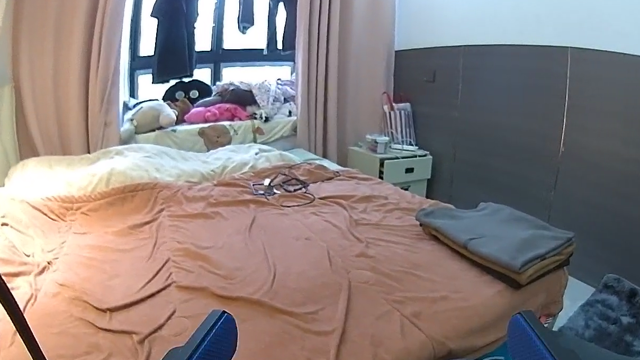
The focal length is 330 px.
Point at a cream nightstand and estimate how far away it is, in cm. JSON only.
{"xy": [406, 170], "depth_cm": 209.3}
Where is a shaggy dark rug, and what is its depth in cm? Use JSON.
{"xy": [618, 318], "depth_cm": 108.3}
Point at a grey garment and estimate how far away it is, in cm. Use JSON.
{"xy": [494, 232], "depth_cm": 76.3}
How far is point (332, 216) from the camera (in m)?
1.026
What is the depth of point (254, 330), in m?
0.496
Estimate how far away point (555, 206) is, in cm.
150.8
